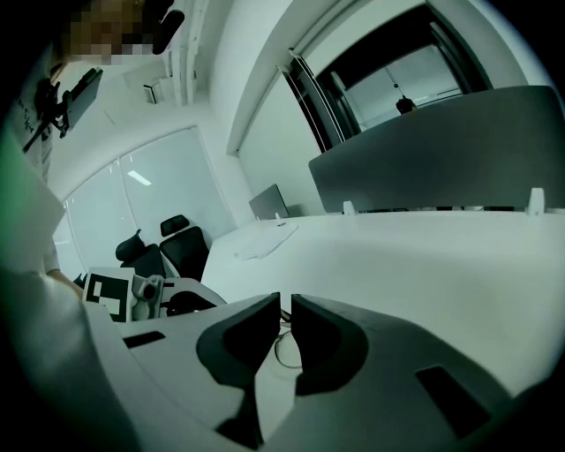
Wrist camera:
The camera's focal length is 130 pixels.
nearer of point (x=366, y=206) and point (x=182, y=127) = Point (x=366, y=206).
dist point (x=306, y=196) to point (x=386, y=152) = 70.6 centimetres.
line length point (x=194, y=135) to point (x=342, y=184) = 207.8 centimetres.
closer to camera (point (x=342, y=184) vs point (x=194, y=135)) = Point (x=342, y=184).
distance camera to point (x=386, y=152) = 27.7 centimetres.
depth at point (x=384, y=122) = 23.9 centimetres.
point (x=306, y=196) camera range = 97.5 centimetres.
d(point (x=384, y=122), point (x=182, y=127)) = 228.4 centimetres.
